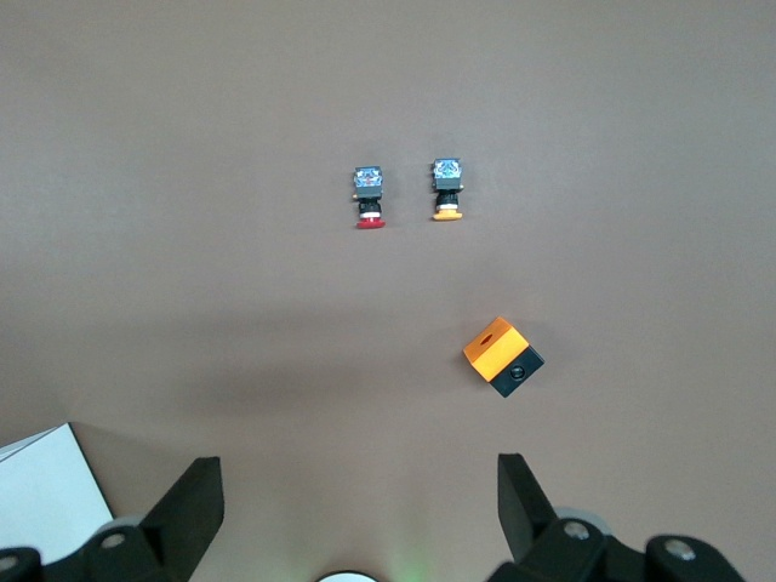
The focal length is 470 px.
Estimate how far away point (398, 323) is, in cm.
66.4
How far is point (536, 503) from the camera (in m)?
0.12
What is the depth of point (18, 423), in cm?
68.0
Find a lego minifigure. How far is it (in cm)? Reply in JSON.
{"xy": [367, 178], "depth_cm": 60.9}
